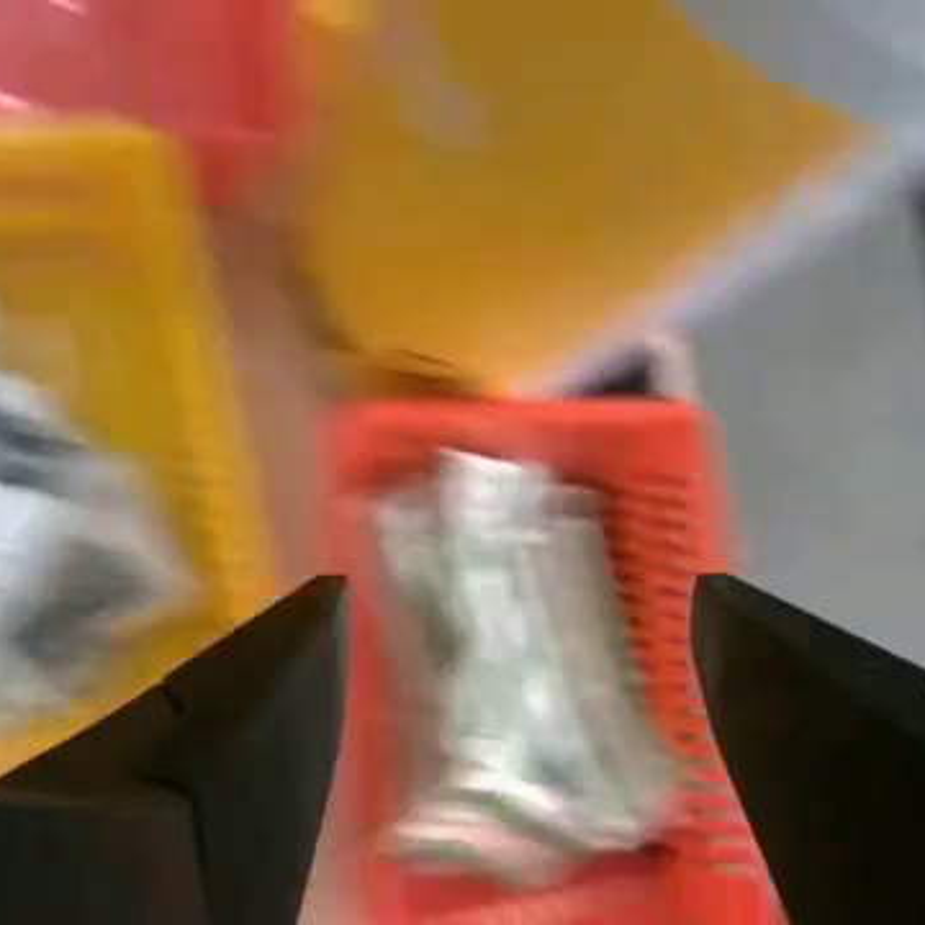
[request] If the yellow basket at (60,204) were slid sideways to the nearer side edge of the photo, which edge would it reach, right or left?
[reply] left
[request] If every pixel's y were replaced by height minus y, which side would the red-orange basket at (625,448) land on, left or right?
[reply] right
